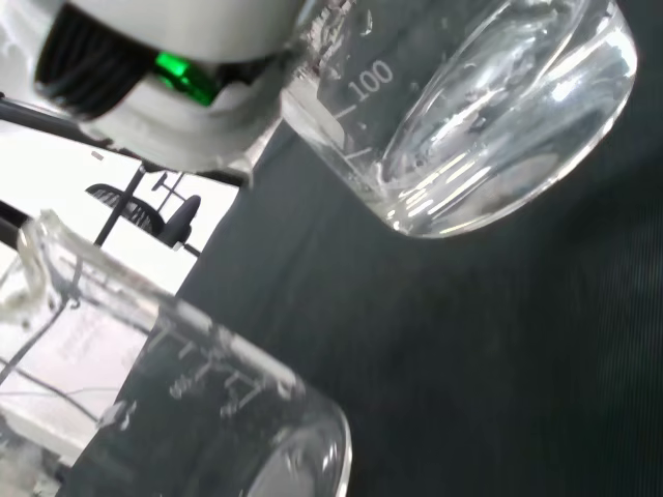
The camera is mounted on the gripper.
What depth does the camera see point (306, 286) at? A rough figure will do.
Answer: 27 cm
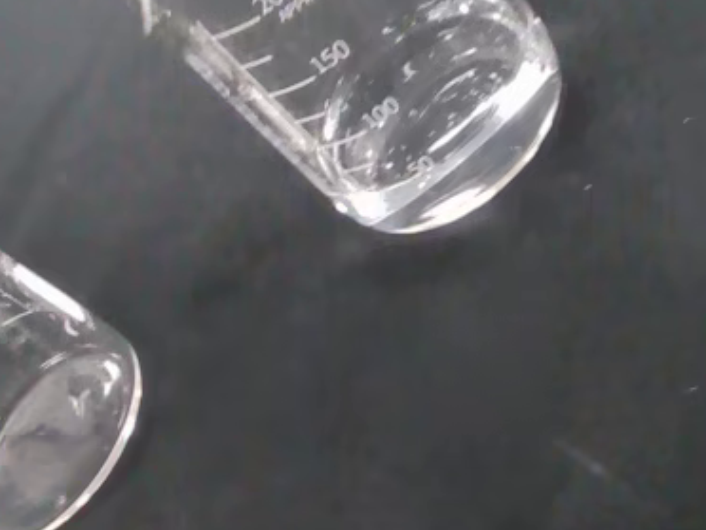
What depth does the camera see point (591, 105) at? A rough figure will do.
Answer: 26 cm
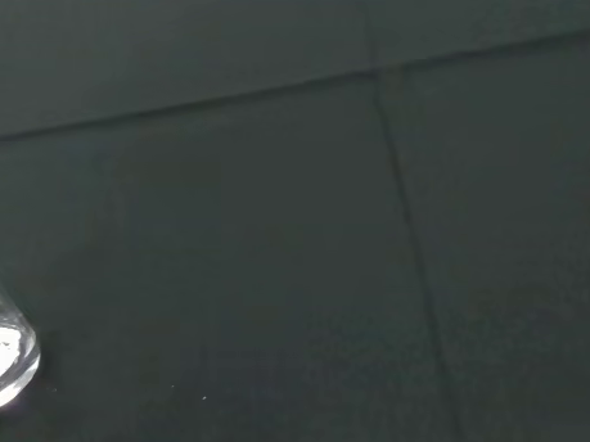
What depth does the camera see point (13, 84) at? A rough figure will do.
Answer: 71 cm
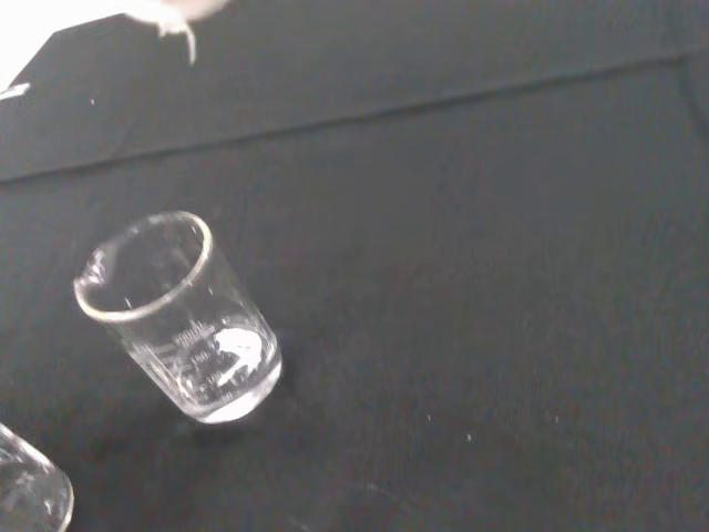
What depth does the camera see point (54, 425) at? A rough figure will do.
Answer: 40 cm
